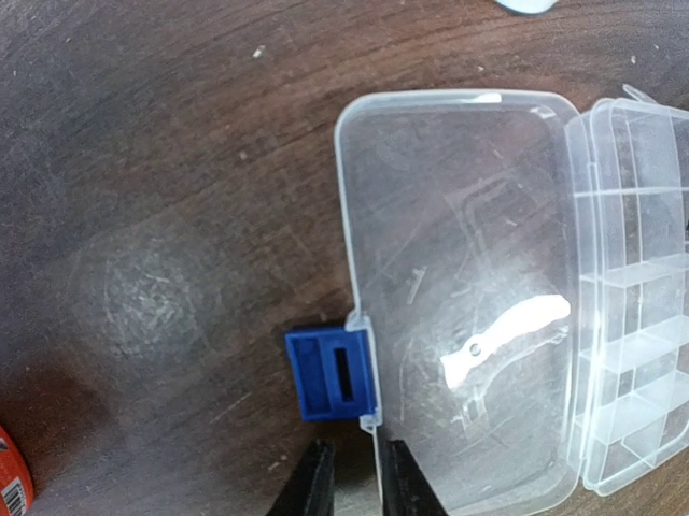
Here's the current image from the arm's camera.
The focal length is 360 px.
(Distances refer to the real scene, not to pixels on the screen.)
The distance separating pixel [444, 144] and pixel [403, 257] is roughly 31 millimetres.
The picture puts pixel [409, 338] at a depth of 92 millimetres.
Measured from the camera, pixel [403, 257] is 90 millimetres away.
